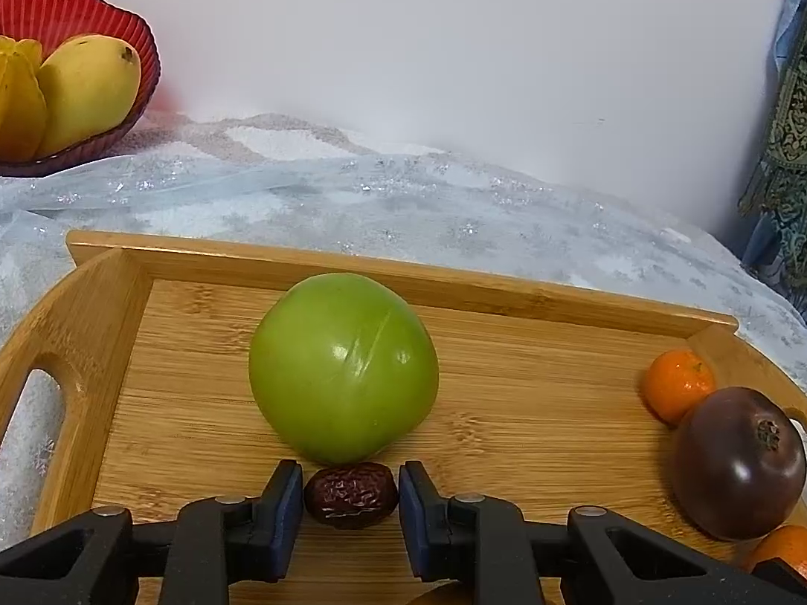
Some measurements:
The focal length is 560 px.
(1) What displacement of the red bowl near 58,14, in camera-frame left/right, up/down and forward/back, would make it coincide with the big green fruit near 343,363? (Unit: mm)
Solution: 262 to the right, 299 down, 226 back
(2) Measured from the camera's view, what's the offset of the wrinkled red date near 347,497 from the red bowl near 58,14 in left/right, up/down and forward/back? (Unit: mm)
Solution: 263 to the right, 340 down, 221 back
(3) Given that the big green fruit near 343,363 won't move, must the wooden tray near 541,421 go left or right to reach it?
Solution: left
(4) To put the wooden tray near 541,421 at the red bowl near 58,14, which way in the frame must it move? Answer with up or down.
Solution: up
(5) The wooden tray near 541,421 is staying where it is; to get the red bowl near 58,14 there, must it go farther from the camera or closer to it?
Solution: closer
